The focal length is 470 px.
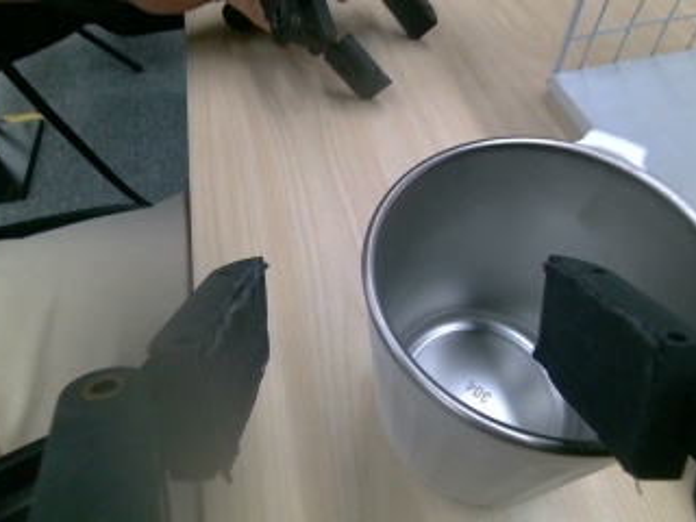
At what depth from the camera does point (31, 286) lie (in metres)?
0.324

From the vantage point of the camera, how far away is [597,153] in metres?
0.128

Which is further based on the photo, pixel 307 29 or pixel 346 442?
pixel 307 29

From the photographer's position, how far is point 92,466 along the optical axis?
53 mm

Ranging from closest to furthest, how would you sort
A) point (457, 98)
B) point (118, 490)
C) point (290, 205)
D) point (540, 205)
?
point (118, 490) < point (540, 205) < point (290, 205) < point (457, 98)

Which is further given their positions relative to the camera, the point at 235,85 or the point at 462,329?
the point at 235,85

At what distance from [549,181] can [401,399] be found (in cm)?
7.8

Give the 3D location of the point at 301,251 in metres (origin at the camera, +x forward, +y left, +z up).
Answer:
(0.242, 0.023, 0.005)

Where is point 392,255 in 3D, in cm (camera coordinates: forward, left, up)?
(13.7, -1.3, 0.2)

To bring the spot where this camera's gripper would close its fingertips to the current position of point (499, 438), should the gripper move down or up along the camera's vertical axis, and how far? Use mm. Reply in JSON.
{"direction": "down", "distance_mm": 28}

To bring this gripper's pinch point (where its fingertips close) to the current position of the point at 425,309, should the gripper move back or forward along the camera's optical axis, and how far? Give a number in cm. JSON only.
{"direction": "forward", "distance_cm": 6.6}

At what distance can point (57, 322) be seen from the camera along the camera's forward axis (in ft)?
1.033

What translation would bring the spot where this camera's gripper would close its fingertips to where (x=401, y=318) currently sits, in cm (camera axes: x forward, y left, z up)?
(5.6, -0.7, -1.4)

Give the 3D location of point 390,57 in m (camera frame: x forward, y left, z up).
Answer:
(0.334, -0.030, 0.144)

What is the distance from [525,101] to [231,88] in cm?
19.5

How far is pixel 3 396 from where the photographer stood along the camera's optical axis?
0.291 metres

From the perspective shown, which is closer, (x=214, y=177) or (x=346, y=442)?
(x=346, y=442)

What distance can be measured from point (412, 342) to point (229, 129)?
0.190 meters

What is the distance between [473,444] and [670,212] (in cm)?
7.9

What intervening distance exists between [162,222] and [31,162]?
1.162 metres

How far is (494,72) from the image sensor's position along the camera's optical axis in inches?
12.48

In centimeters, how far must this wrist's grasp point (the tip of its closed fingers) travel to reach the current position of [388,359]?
1.7

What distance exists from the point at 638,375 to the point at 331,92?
0.281 meters

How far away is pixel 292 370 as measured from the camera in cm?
20.5

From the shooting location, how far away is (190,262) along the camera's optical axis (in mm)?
355

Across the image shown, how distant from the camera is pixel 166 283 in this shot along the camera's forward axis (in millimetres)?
344

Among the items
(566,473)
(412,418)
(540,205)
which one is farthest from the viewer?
(540,205)
